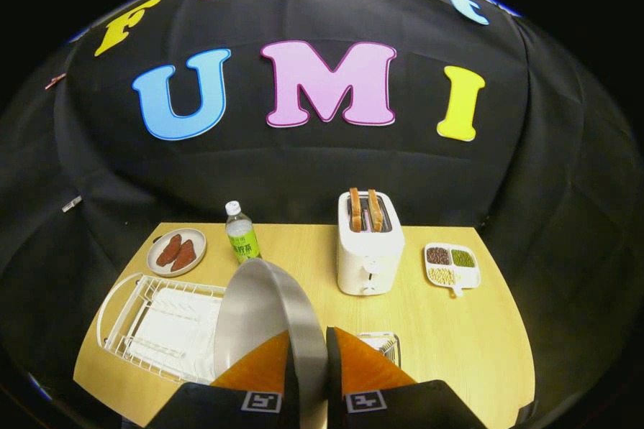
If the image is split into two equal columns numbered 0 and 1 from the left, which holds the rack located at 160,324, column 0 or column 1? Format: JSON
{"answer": "column 0"}
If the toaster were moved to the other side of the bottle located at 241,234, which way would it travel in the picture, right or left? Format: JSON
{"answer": "left"}
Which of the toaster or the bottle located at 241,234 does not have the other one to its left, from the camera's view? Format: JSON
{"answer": "the bottle"}
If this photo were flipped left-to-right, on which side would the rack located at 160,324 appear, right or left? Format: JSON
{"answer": "right"}
